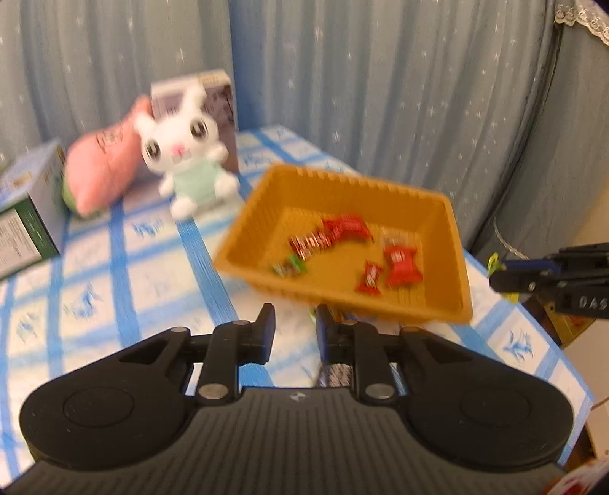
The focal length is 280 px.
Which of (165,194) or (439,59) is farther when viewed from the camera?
(439,59)

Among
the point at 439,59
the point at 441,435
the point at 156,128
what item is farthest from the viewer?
the point at 439,59

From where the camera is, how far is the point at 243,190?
48.8 centimetres

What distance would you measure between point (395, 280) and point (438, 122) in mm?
777

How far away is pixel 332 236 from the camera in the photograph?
0.38 m

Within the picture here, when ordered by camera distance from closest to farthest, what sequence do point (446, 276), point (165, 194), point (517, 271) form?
point (517, 271), point (446, 276), point (165, 194)

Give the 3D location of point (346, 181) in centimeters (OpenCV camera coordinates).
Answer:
(7.0, -8.6, 40.1)

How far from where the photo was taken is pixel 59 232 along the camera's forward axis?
36.3cm

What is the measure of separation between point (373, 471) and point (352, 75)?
79.4 cm

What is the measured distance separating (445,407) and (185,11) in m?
0.67

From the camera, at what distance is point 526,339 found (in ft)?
0.91

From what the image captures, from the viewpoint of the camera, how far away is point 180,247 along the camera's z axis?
0.38 m

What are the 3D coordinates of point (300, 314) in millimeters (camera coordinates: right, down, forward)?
(3, 84, 317)

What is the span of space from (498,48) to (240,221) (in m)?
1.09

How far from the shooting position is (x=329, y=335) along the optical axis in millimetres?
100

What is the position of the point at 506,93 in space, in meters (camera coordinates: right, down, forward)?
(0.800, -0.566, 0.760)

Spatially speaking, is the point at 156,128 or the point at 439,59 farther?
the point at 439,59

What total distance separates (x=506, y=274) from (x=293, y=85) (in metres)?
0.67

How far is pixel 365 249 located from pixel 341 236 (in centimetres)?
4.1

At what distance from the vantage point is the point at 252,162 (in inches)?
22.12

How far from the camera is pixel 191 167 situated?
0.39 meters

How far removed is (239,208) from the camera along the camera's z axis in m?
0.45
